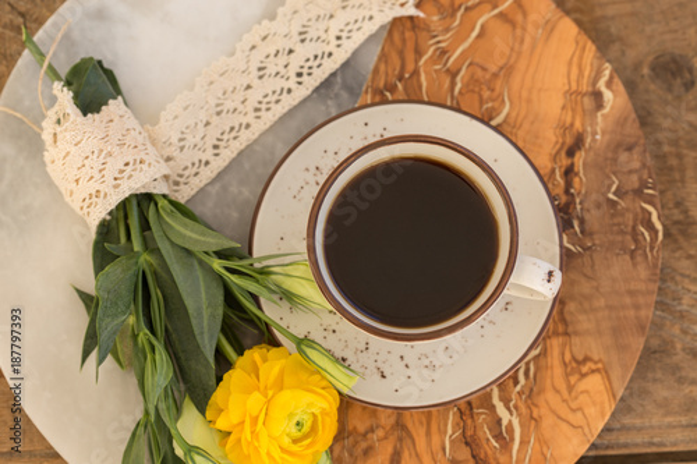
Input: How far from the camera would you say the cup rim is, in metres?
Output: 0.403m
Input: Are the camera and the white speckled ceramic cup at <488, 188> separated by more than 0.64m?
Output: nope
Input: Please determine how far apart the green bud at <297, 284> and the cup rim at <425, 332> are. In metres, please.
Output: 0.065m
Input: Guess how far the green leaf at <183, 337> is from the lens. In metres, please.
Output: 0.443m
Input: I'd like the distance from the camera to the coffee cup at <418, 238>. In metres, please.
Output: 0.441m
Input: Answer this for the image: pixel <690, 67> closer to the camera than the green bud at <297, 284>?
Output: nope
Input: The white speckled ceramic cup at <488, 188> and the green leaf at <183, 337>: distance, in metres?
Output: 0.161m
